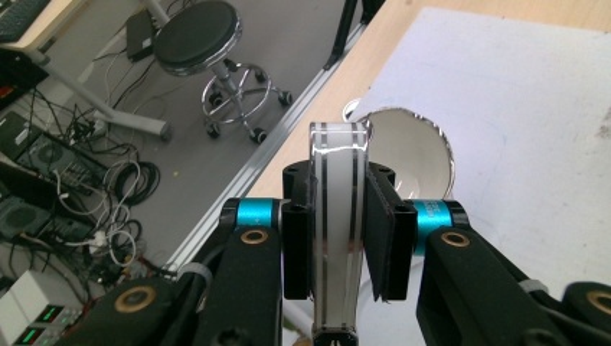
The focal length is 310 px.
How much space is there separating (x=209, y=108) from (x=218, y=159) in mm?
272

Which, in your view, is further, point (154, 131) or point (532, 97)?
point (154, 131)

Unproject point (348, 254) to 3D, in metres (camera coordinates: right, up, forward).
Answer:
(0.013, -0.024, 0.092)

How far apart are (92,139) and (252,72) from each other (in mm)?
914

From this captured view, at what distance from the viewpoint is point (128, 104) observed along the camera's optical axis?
1.67 meters

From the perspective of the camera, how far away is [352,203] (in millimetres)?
89

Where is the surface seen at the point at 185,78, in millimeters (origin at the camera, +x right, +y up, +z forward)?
(-630, 495, 1644)

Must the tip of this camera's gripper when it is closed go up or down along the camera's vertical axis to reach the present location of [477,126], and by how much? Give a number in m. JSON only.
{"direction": "up", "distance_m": 0.067}

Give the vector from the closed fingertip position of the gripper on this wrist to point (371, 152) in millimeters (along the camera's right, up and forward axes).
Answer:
(67, 30, 253)

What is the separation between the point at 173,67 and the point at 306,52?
69.7cm

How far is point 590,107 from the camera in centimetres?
38.0

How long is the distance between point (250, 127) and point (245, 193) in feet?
0.91

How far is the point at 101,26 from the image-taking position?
1713 millimetres

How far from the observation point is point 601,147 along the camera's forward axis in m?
0.35

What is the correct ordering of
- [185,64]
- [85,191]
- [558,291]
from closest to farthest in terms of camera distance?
1. [558,291]
2. [185,64]
3. [85,191]

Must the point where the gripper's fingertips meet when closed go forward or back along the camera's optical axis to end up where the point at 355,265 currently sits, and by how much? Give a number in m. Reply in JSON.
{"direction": "back", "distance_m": 0.019}

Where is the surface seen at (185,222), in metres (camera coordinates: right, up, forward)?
(-0.468, -0.199, 1.225)

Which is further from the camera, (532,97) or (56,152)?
(56,152)

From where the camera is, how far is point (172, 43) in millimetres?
1041

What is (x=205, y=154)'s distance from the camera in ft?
4.44

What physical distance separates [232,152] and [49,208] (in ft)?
2.38

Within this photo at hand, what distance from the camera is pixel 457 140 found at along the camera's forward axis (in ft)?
1.33

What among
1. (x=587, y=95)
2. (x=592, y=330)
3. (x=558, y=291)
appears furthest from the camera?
(x=587, y=95)

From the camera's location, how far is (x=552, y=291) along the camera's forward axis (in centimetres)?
30.6

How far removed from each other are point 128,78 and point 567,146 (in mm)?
2000

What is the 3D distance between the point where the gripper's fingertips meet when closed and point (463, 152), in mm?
345

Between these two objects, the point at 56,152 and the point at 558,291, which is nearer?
the point at 558,291
